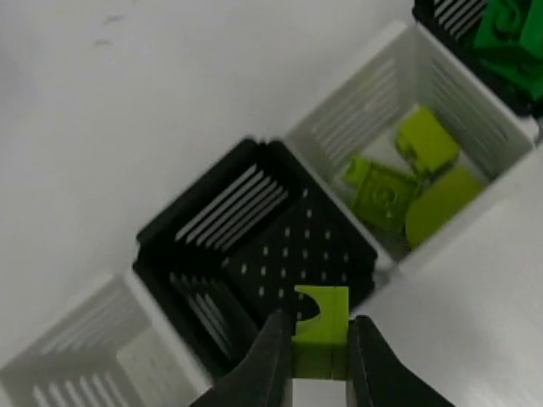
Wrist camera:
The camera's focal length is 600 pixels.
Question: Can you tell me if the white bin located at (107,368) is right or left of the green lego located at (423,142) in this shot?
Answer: left

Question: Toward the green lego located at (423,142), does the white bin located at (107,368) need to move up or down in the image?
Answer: up

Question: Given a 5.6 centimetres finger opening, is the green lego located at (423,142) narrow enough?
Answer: yes

